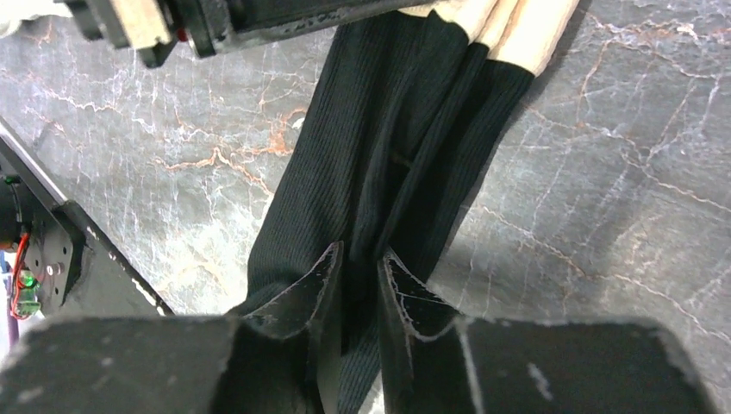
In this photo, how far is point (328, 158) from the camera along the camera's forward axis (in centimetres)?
14.5

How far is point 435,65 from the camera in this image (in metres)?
0.125

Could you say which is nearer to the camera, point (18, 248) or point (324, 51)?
point (324, 51)

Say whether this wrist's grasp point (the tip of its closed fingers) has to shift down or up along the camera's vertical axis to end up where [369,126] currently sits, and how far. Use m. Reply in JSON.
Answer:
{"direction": "up", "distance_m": 0.048}

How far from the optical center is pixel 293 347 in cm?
4.5

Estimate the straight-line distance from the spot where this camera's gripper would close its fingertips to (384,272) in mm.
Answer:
42

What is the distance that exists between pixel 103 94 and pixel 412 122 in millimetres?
249

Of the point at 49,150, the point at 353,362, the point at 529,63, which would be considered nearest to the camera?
the point at 529,63

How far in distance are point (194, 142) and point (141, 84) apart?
6.6 cm

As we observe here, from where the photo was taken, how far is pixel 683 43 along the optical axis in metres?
0.104

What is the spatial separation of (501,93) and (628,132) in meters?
0.040

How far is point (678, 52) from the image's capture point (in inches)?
4.13

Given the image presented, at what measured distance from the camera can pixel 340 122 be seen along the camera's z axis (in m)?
0.142

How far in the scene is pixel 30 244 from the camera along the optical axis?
32.2cm

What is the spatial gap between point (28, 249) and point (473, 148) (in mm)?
390

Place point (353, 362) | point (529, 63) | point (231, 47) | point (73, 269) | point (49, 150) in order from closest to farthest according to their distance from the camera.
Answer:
point (231, 47) < point (529, 63) < point (353, 362) < point (73, 269) < point (49, 150)

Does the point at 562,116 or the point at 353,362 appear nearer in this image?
the point at 562,116

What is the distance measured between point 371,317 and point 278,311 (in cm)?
7.7

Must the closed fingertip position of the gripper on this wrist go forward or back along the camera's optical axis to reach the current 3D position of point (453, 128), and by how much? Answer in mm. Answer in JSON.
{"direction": "back", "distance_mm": 18}

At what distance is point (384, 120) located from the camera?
0.447ft

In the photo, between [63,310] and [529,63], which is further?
[63,310]

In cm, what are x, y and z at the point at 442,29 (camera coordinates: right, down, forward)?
(2.6, -5.9, 12.2)

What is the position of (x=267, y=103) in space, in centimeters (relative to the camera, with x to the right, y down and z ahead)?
(-4.8, -5.2, 18.5)

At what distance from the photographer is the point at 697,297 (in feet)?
0.349

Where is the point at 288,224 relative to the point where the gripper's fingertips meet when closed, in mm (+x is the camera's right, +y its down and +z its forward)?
(-30, -10, 5)

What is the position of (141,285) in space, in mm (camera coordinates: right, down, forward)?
(-154, 53, 257)

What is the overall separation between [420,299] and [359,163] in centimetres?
6.9
